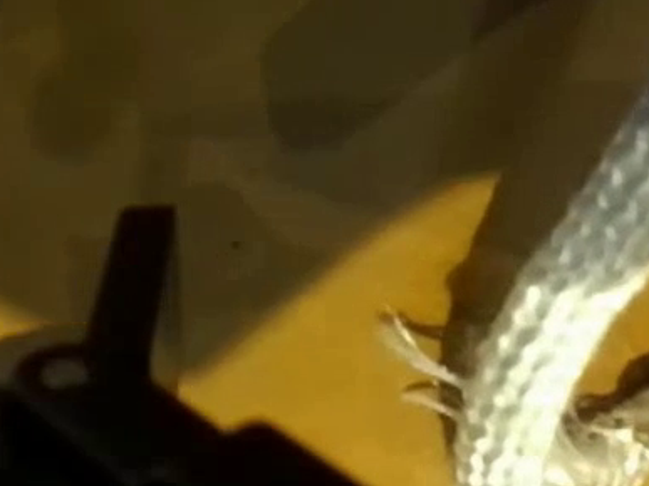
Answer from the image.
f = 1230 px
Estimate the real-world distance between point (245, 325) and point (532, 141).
~56 millimetres
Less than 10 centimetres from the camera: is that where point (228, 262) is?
No
